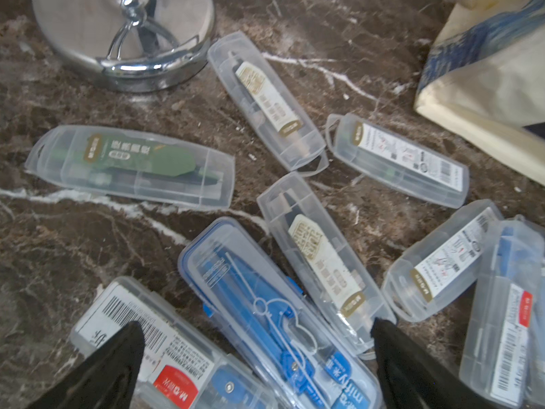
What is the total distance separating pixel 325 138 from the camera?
208mm

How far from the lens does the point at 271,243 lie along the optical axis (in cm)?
18.0

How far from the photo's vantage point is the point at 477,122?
0.789 ft

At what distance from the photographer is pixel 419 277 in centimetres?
18.2

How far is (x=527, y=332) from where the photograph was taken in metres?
0.184

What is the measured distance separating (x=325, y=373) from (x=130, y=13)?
0.295 meters

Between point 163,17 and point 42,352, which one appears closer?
point 42,352

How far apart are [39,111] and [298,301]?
9.19 inches

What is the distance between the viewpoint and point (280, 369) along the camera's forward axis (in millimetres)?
144

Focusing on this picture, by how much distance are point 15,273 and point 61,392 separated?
131 millimetres

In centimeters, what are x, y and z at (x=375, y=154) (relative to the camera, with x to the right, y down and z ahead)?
(8.8, -4.0, 20.3)

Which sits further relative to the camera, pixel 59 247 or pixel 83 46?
pixel 83 46

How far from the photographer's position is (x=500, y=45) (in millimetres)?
189

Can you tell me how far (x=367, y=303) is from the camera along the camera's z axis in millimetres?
167

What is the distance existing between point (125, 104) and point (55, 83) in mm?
54

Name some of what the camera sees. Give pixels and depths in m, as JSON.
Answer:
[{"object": "dark brown marble worktop", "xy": [2, 265], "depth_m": 0.132}, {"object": "blue compass", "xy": [271, 318], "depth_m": 0.150}]

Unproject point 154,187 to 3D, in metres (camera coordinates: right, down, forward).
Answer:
(-0.082, -0.011, 0.153)

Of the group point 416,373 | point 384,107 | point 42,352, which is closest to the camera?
point 416,373
